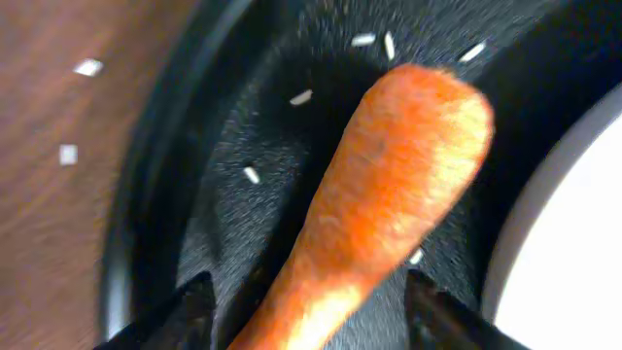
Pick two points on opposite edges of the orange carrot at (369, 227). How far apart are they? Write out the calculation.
Real size ~ 2.9 cm
Edges: (313, 197), (412, 250)
Size in pixels = sqrt((412 - 313)**2 + (250 - 197)**2) = 112 px
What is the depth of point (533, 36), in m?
0.090
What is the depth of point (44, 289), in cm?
11.6
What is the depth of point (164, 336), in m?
0.064
